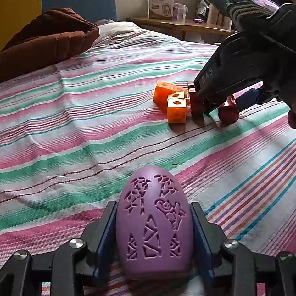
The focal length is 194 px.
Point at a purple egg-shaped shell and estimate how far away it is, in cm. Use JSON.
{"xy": [155, 229], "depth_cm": 9.0}
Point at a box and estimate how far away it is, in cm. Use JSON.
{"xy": [161, 1], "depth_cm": 87.9}
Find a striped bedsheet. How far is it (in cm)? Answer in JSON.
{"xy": [48, 140], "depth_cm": 17.0}
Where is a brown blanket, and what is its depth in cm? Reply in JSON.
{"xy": [32, 46], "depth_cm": 28.7}
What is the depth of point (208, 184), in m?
0.144
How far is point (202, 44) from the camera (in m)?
0.516
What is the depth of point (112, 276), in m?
0.090
